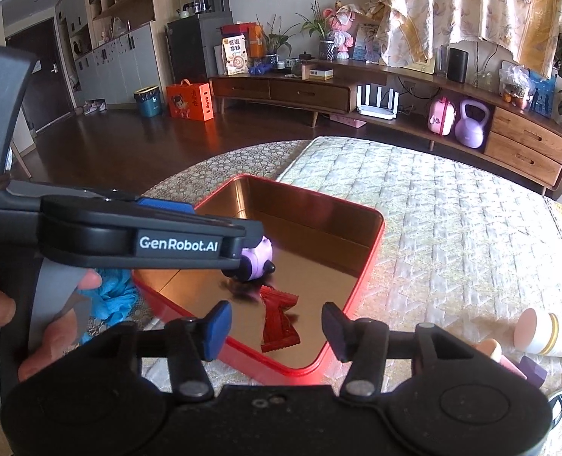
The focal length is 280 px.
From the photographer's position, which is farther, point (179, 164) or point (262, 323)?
point (179, 164)

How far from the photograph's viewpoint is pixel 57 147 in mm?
2413

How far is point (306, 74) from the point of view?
1596mm

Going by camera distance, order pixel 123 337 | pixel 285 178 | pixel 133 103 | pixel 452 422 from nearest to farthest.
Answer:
pixel 452 422
pixel 123 337
pixel 285 178
pixel 133 103

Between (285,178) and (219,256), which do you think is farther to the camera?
(285,178)

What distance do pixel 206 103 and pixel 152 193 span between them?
187.4cm

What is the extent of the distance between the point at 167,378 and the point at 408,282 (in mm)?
259

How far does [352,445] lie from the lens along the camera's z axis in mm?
38

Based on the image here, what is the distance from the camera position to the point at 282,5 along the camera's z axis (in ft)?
5.30

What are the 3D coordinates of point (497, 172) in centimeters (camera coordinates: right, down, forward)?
(122.4, -33.0, 123.3)

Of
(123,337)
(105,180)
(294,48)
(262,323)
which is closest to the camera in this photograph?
(123,337)

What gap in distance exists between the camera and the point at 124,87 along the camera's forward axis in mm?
2690

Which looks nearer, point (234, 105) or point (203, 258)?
point (203, 258)

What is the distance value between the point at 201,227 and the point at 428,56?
1770 mm

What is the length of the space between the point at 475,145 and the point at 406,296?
1450 millimetres

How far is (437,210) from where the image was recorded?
366 mm

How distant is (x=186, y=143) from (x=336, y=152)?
1604 millimetres

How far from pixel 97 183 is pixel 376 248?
1890 millimetres

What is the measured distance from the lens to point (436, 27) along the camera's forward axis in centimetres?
111.2

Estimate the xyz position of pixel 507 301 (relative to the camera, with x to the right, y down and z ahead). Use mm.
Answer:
(263, 81, 240)

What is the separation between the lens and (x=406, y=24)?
120.4 centimetres

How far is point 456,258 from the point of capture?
0.974 ft

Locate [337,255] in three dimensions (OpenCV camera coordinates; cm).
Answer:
(6.2, 3.0, 30.5)
